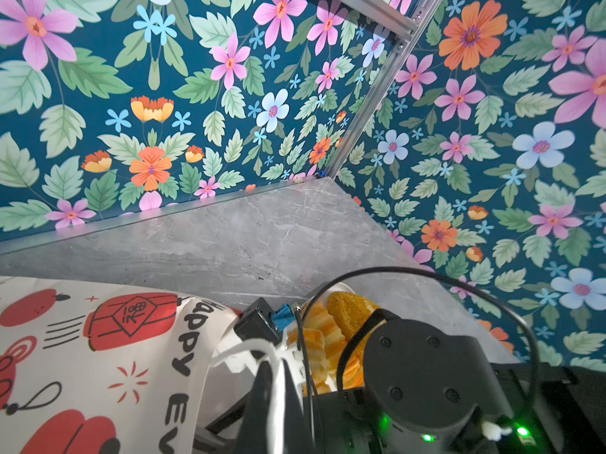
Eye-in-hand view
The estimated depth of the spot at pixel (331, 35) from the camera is 20.3 in.
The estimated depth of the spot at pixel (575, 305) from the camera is 24.2 in.
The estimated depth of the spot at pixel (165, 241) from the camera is 16.6 in.
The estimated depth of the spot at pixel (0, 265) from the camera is 11.3 in.
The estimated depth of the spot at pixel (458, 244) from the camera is 28.8 in.
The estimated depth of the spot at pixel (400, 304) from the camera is 23.2 in.
